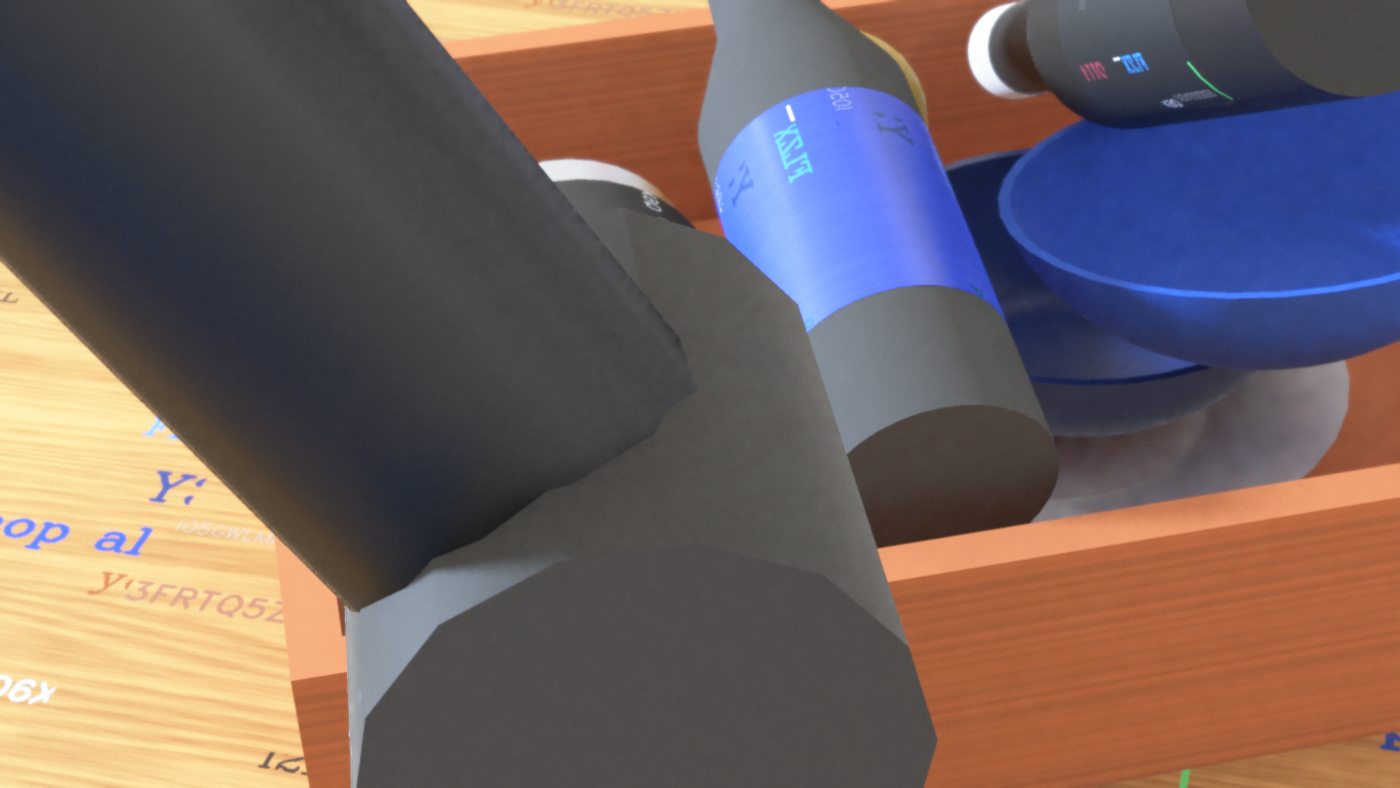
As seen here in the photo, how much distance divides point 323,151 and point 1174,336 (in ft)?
1.206

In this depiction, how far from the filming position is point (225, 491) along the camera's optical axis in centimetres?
73.0

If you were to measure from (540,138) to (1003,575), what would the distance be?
29.6 centimetres

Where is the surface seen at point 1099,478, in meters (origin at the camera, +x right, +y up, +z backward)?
(0.113, -0.024, -0.706)

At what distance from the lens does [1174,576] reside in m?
0.581

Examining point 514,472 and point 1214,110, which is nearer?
point 514,472

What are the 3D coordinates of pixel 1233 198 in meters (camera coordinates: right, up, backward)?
(0.157, 0.057, -0.734)

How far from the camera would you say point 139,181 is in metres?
0.303

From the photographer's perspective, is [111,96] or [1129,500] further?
[1129,500]

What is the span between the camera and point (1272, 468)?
689 mm

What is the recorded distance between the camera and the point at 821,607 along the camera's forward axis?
0.338 meters

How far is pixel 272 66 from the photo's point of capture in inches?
12.03

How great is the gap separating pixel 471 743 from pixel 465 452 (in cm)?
4.1

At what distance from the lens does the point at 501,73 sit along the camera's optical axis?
31.27 inches

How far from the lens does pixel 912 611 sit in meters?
0.570

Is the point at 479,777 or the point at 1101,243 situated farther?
the point at 1101,243

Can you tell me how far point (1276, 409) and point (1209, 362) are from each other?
0.074 metres

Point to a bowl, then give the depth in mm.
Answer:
(1223, 232), 730 mm
